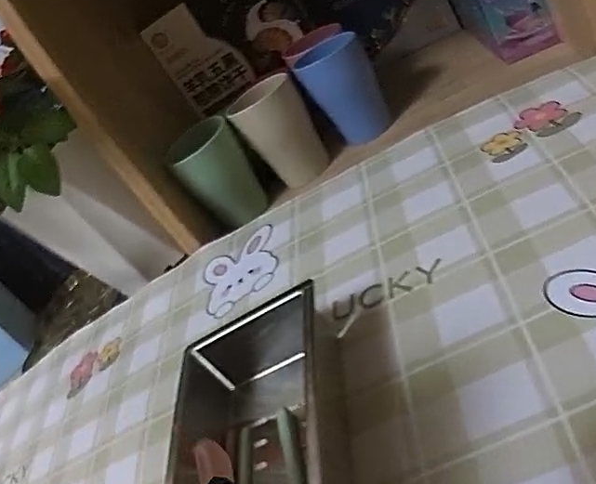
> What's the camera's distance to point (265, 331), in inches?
roughly 13.3 inches
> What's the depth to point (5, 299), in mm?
roughly 760 millimetres
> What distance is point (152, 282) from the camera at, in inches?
roughly 22.6 inches
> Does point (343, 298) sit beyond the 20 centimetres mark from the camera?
yes
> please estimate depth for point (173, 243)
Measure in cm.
roughly 60.6 centimetres
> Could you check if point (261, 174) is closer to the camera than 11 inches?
no
